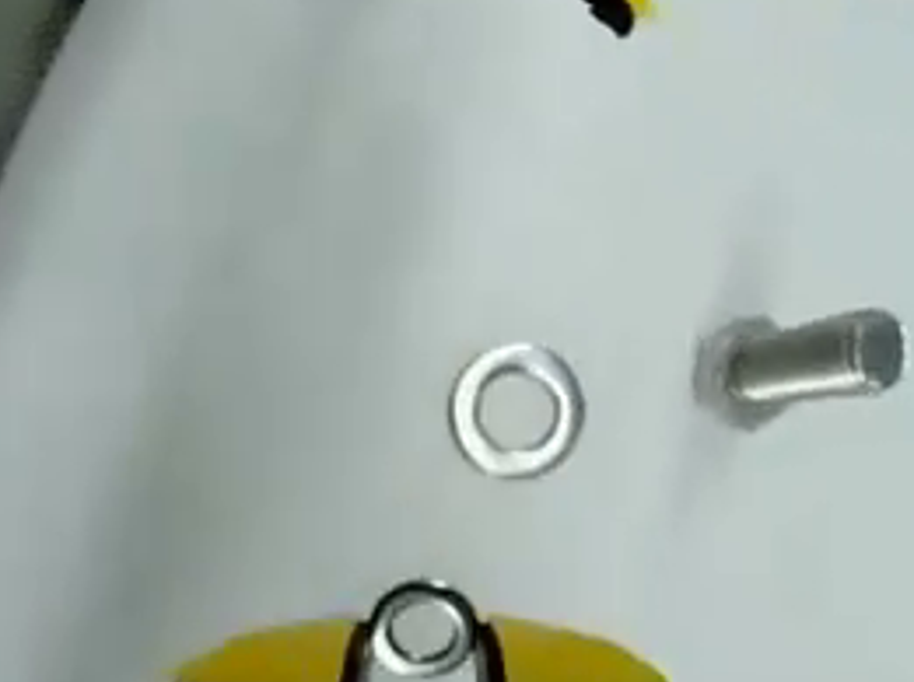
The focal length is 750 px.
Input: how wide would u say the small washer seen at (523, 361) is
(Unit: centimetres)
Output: ~3.6 centimetres
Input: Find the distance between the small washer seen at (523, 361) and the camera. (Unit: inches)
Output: ~7.6 inches
